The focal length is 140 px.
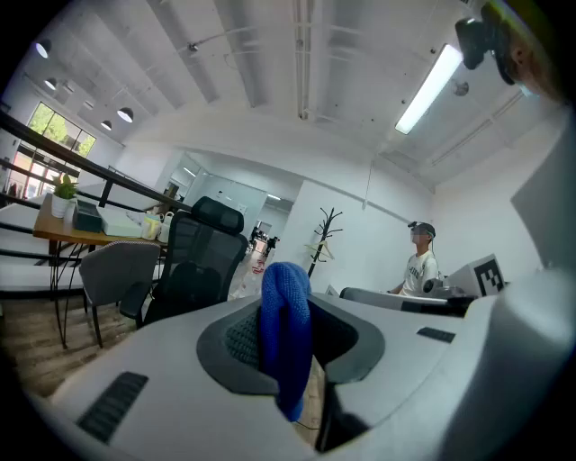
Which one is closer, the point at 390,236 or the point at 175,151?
the point at 390,236

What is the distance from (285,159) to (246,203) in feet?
7.926

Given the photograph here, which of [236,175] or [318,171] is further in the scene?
[236,175]

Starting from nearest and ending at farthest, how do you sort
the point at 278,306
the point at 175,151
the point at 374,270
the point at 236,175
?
1. the point at 278,306
2. the point at 374,270
3. the point at 175,151
4. the point at 236,175

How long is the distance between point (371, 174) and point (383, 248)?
124.2 cm

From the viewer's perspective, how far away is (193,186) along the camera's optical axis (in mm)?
3965

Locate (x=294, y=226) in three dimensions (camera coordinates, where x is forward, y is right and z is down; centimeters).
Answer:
(198.8, 12.1, -2.1)

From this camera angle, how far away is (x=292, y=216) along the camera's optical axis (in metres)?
2.015

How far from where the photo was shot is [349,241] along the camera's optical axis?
1.900m

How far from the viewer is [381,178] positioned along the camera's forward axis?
196.1 cm

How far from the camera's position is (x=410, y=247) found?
1.795 metres

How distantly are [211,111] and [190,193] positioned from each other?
2.643 m

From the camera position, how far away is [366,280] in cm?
179.7

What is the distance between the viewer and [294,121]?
2.244 metres

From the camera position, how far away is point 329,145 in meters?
2.108

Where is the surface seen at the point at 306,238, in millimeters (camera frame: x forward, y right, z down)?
(1949, 289, 149)

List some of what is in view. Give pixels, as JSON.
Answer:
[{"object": "person", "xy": [419, 268]}]

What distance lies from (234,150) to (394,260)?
10.980 ft
